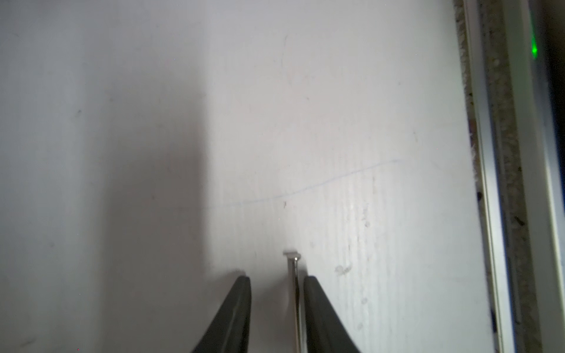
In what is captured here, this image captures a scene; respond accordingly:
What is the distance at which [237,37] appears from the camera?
10.0 centimetres

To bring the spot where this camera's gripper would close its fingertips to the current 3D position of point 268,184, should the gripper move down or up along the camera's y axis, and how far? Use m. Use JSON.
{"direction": "up", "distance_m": 0.045}

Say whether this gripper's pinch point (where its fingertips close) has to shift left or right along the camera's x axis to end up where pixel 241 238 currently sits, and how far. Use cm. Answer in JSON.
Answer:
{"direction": "left", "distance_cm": 1.9}

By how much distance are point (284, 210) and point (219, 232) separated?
0.108 feet

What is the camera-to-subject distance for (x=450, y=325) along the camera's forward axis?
0.321 feet

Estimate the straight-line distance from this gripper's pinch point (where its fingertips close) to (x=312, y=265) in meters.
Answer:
0.018

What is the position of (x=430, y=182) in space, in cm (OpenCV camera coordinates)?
(7.7, 0.5, 10.1)

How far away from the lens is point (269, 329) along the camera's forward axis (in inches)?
3.72

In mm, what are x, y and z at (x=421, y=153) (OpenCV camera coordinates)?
(73, -9, 102)

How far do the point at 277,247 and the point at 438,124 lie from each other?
0.333 ft

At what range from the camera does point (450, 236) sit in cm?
10.0

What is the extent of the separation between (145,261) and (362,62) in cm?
14.2

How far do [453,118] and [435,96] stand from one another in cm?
1.5

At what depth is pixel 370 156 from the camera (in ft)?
0.329

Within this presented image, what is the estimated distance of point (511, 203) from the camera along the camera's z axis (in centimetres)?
10.2

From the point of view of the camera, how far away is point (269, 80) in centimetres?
10.0

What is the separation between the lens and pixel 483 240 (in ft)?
0.331

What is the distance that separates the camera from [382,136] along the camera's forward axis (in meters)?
0.101

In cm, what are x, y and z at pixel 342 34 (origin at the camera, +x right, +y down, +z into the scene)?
(3.3, -6.7, 10.3)

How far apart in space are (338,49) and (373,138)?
47mm

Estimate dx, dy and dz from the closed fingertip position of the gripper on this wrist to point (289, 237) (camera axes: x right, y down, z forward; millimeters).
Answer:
(5, -21, 2)

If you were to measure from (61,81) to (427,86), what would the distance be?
18.4 centimetres
